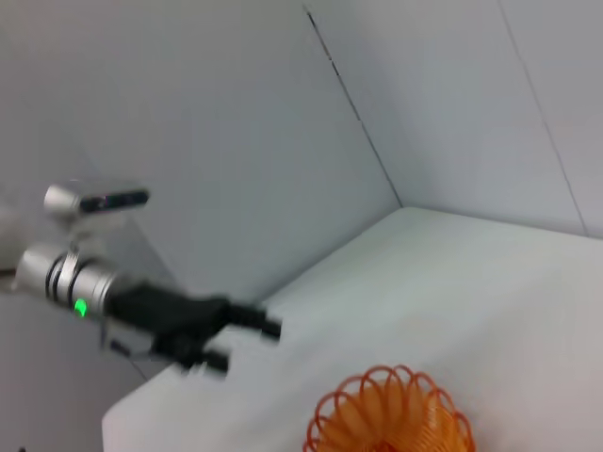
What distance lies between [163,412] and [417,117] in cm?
53.7

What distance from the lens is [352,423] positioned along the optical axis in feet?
1.701

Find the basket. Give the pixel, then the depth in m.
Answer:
(391, 414), 0.507 m

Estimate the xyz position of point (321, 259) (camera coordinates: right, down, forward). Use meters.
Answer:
(0.024, 0.054, 0.963)

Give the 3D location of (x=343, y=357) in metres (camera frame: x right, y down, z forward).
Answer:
(0.042, 0.153, 0.674)

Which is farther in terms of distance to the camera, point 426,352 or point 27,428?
point 27,428

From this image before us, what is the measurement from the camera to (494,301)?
620mm

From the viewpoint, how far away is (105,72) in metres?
0.787

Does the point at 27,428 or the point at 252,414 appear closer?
the point at 252,414

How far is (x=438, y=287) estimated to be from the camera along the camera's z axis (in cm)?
70.2

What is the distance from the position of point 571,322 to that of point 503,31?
0.975 feet

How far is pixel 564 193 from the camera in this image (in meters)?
0.643

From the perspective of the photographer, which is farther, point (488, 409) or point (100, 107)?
point (100, 107)

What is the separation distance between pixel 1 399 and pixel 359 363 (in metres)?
0.860

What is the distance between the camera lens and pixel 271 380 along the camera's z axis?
0.710 metres

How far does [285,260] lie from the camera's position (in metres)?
0.938

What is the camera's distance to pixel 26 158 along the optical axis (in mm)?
1101

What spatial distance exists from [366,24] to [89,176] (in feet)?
2.130
